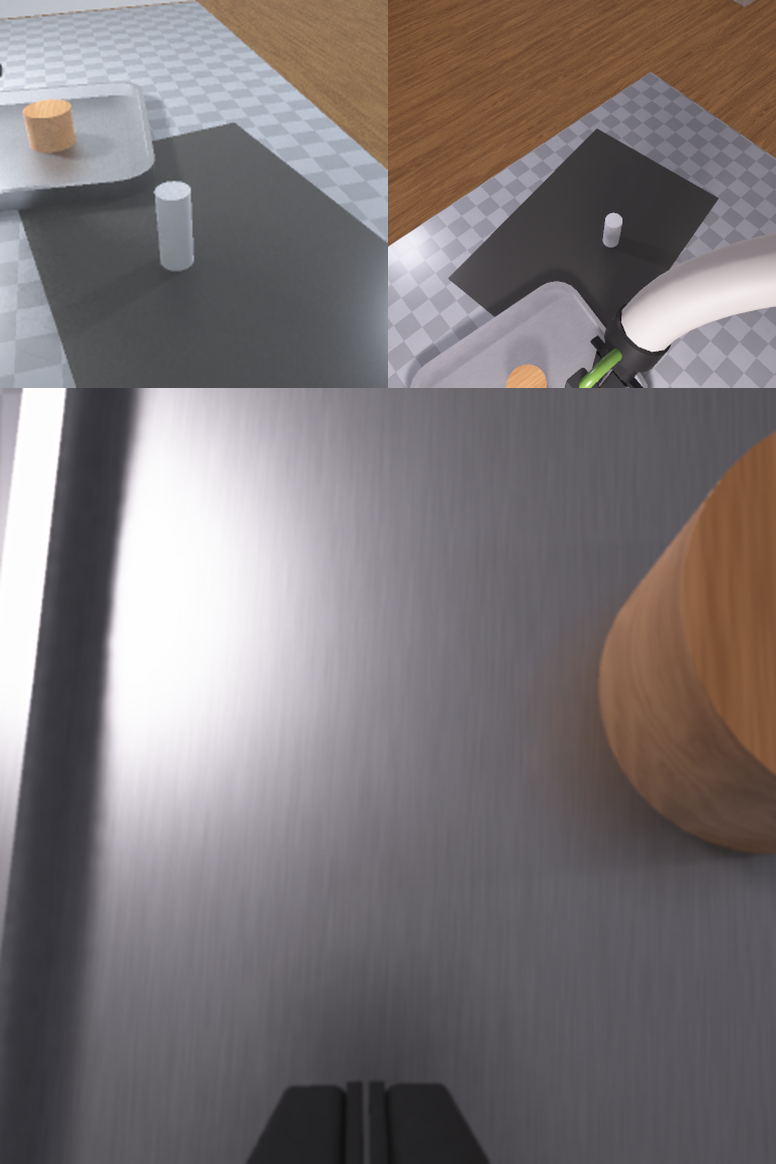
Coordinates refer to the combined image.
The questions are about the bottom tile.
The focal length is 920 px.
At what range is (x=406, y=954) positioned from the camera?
0.524 ft

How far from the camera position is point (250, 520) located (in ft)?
0.564

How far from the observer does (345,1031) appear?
15.7 centimetres

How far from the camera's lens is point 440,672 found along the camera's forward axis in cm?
16.8

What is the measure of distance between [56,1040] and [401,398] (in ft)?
0.436

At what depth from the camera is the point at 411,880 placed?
0.162m

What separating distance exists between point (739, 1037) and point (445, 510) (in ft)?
0.351

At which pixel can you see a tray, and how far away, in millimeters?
(434, 808), 164 millimeters

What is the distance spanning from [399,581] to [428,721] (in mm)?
27

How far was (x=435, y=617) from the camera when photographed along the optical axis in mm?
169

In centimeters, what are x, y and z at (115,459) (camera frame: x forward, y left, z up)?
(17.4, 5.2, 6.0)

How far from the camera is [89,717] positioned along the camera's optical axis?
16.6 centimetres

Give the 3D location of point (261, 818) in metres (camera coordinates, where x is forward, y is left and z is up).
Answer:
(0.163, 0.023, -0.008)

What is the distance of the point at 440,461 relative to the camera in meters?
0.174

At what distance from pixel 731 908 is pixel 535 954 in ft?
0.115
